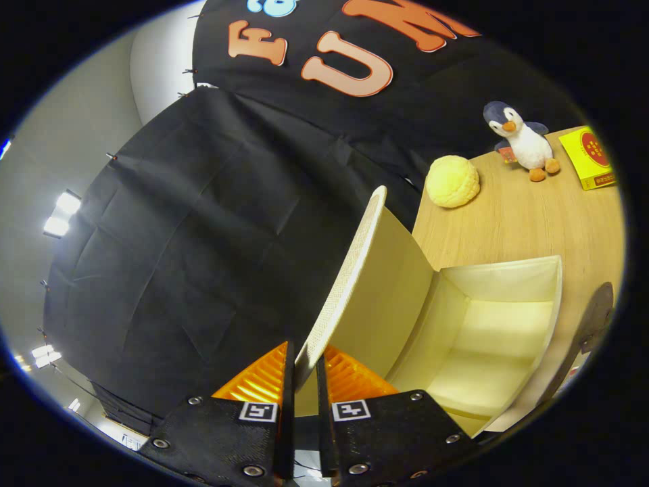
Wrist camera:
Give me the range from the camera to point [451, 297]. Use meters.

about 0.325 m

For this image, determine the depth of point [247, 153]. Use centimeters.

about 92.8 cm

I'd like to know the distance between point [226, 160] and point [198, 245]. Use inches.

about 18.6 in

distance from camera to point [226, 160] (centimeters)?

about 89.7 cm

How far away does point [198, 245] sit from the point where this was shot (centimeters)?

about 82.9 cm

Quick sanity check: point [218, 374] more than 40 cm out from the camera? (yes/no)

yes

